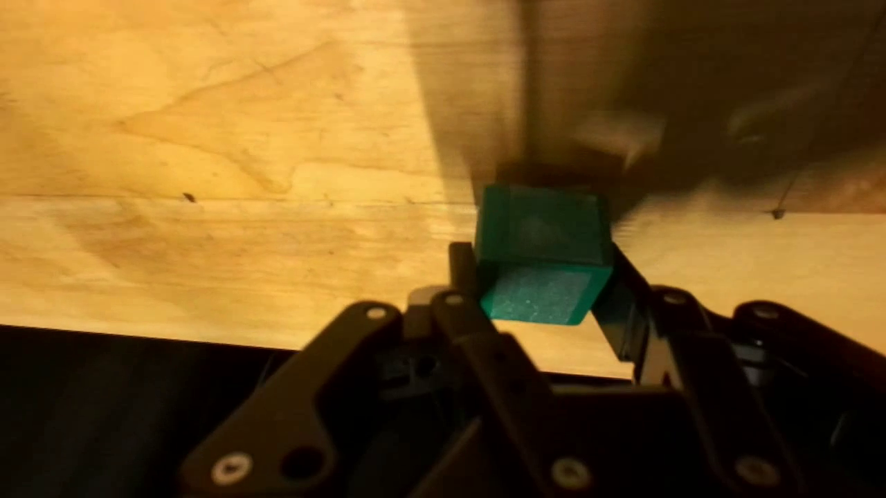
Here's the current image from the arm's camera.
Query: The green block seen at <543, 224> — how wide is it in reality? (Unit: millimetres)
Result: 39 millimetres.
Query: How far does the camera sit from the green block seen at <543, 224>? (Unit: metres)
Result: 0.150 metres.
